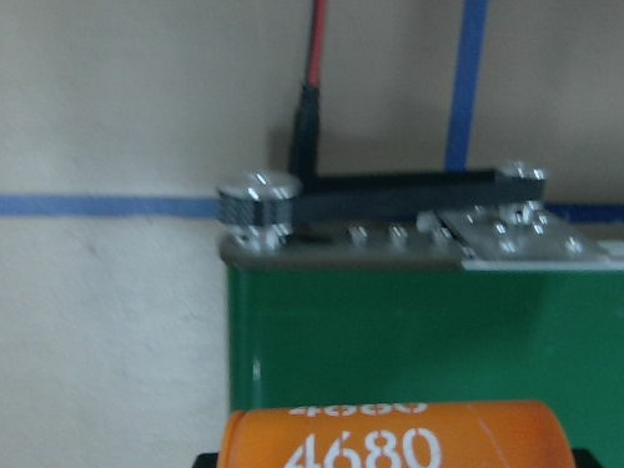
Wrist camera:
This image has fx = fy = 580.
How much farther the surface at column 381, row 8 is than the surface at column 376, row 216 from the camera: 4 centimetres.
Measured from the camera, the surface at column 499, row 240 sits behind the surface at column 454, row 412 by 6 centimetres.
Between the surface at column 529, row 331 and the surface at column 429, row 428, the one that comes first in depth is the surface at column 429, row 428.
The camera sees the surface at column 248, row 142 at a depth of 24 centimetres.
